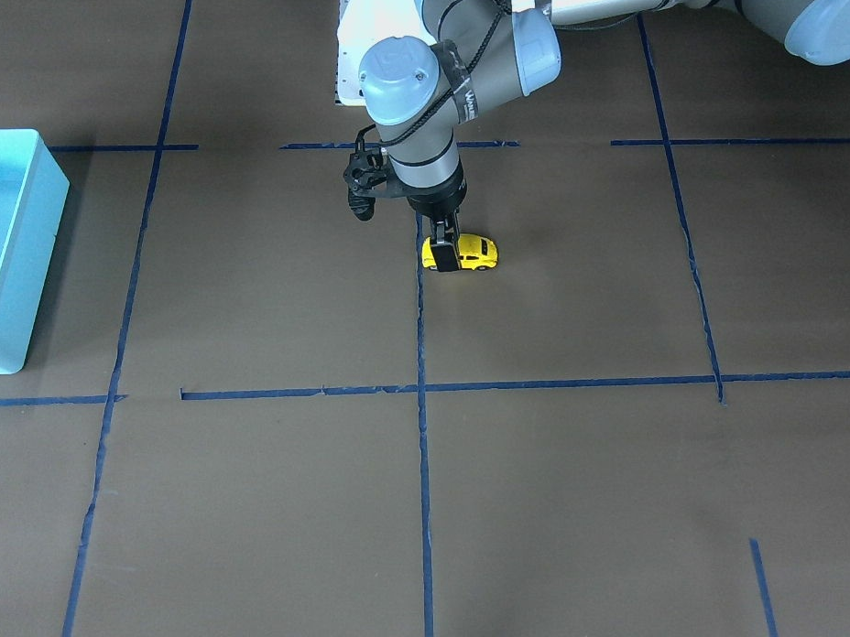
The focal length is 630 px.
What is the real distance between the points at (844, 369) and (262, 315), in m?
0.81
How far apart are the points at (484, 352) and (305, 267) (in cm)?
28.2
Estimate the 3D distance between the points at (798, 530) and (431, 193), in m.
0.61
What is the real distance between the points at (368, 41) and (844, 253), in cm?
82.3
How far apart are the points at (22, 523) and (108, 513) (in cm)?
9.9
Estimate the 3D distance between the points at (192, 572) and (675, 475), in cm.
59.4
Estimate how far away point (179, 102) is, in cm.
100.9
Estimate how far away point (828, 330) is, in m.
0.89
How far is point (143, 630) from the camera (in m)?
0.70
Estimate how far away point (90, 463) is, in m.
0.78
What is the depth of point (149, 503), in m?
0.76
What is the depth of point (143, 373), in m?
0.83
